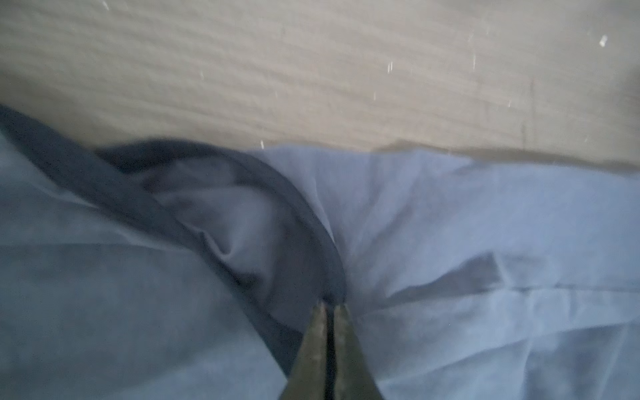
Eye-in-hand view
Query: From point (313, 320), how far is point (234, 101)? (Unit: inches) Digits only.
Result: 4.9
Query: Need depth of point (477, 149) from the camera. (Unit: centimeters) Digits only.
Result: 17.1
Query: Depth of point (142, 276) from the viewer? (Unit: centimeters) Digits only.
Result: 11.2
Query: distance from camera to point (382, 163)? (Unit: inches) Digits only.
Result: 5.7
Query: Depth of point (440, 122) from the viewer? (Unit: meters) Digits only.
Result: 0.170
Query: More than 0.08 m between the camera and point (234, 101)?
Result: Yep.
